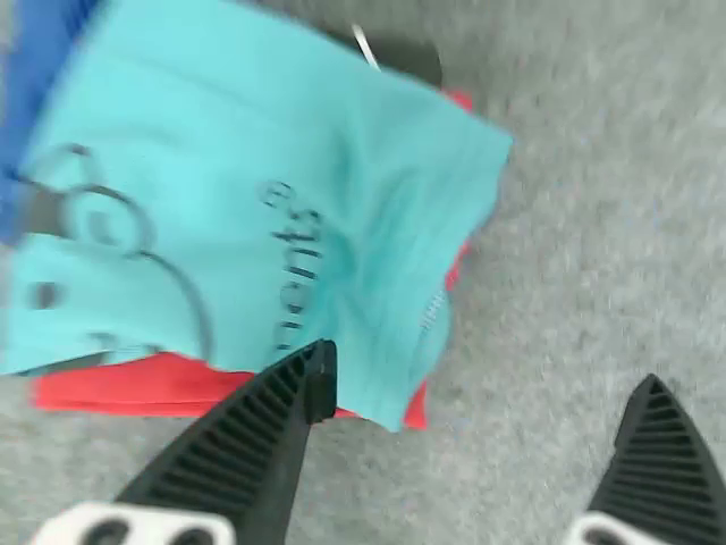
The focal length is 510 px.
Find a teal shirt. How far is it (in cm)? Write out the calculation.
Position in the image: (251, 195)
Opposite edges: (24, 172), (465, 237)
Size in the image = sqrt((465 - 24)**2 + (237 - 172)**2) = 446 px
Actual size ~ 16.3 cm
Depth = focal length * actual size / size in the image = 510 * 16.3 / 446 = 18.6 cm
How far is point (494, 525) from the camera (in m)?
0.275
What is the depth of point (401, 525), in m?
0.273
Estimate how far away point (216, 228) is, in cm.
18.8
